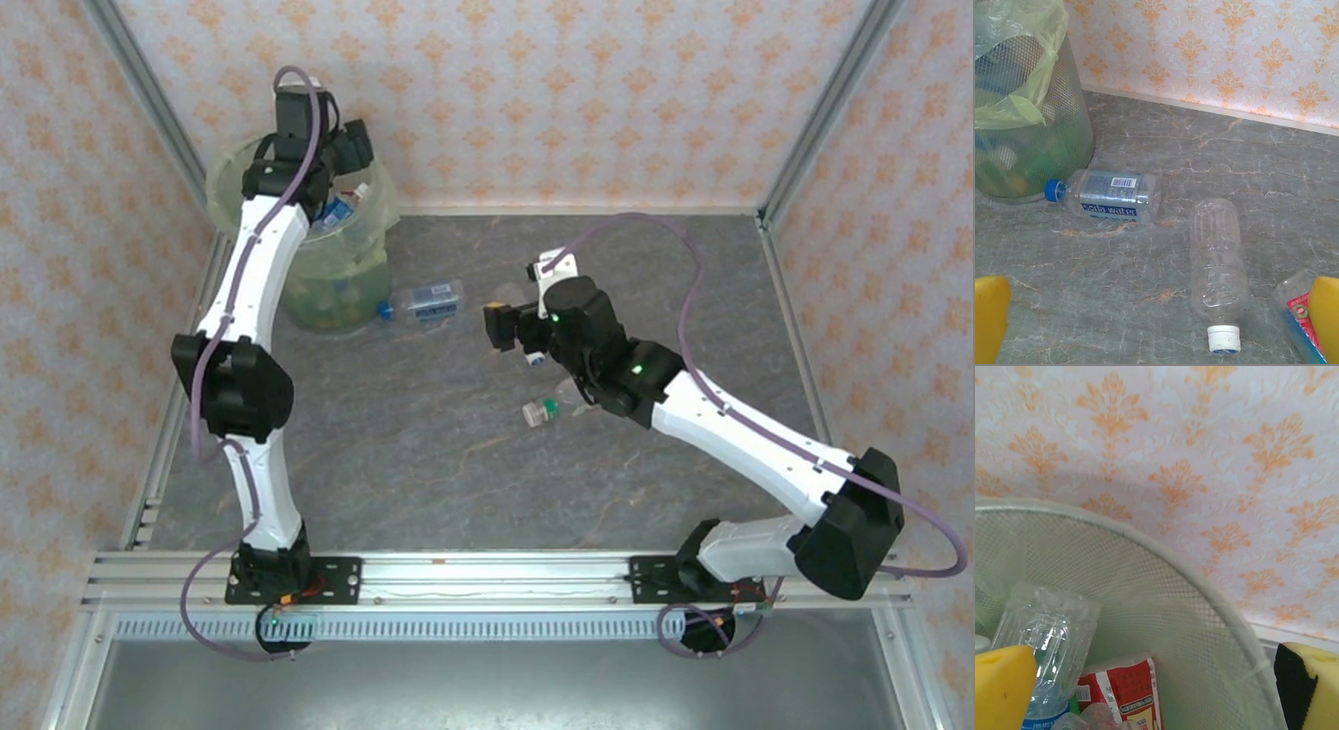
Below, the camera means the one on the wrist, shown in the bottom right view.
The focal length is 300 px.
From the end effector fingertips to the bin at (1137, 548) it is 8.9 cm.
